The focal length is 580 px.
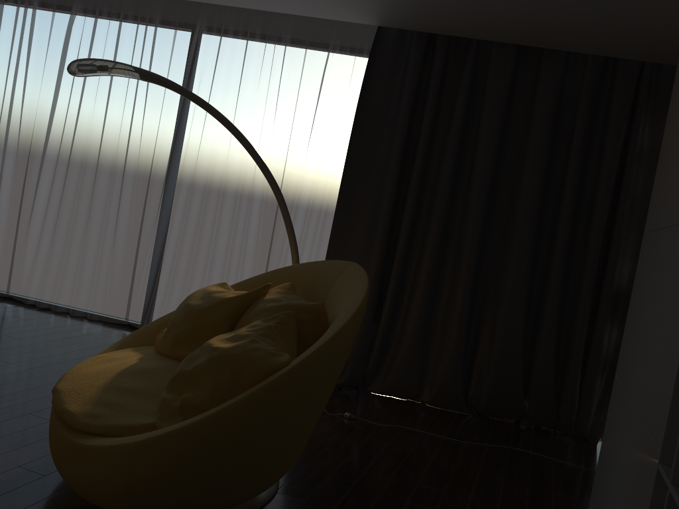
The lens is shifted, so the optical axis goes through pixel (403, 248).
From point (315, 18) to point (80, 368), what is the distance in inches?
123

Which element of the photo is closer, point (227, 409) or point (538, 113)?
point (227, 409)

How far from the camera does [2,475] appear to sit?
221cm

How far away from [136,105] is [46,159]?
35.5 inches

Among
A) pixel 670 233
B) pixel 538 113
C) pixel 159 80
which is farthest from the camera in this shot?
pixel 538 113

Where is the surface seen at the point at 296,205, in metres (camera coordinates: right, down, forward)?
(-0.81, -0.33, 4.43)

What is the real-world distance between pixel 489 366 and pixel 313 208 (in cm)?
176

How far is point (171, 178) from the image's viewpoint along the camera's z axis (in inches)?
182

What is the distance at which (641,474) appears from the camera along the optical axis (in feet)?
6.18

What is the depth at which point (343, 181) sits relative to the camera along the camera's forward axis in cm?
404

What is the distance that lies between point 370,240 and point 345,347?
6.50 ft

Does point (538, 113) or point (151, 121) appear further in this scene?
point (151, 121)

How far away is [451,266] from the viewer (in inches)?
160

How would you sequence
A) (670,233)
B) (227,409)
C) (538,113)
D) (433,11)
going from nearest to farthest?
(227,409)
(670,233)
(433,11)
(538,113)

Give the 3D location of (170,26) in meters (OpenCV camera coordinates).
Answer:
(-1.85, -1.76, 4.64)

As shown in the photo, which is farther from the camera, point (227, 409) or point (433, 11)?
point (433, 11)

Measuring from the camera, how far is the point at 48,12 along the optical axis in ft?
15.7

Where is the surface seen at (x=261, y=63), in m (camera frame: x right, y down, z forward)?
(-1.11, -1.45, 4.57)

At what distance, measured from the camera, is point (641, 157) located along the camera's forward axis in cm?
378

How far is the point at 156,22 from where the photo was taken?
461cm

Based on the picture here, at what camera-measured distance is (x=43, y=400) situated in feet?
9.76

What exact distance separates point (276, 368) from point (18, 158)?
13.7ft

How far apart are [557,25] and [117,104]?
3.48 metres
